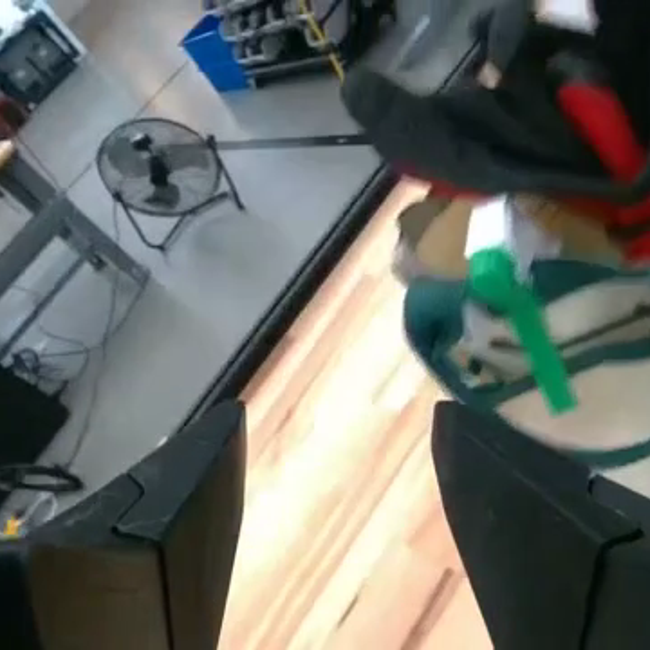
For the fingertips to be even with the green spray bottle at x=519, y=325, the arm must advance 10.3 centimeters.
